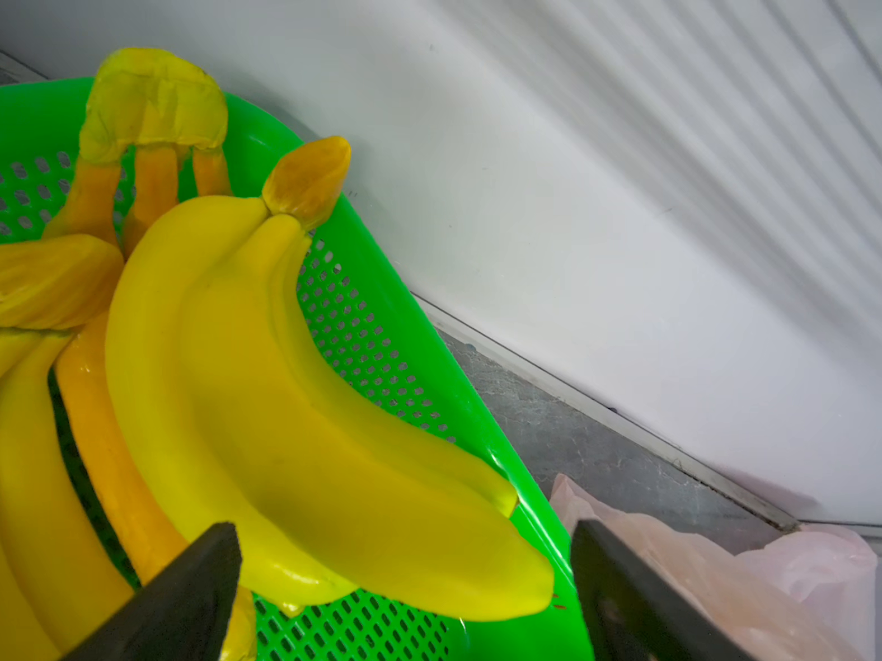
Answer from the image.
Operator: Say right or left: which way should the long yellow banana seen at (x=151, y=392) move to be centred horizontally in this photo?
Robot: right
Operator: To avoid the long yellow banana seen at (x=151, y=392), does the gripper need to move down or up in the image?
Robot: down
